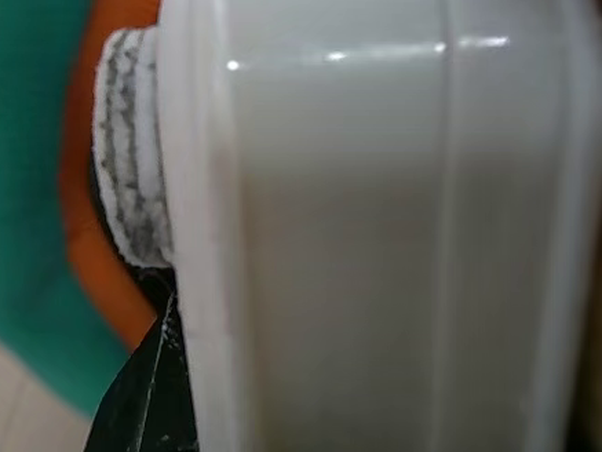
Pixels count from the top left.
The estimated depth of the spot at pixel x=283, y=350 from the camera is 5.5 centimeters.
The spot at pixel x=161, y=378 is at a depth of 6.6 centimeters.
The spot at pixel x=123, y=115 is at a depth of 5.9 centimeters.
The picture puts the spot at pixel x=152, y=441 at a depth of 5.9 centimeters.
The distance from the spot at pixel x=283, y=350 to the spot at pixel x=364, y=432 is 1.3 centimeters.
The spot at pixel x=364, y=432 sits 5.8 centimeters from the camera.
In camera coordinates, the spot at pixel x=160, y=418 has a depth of 6.1 centimeters.
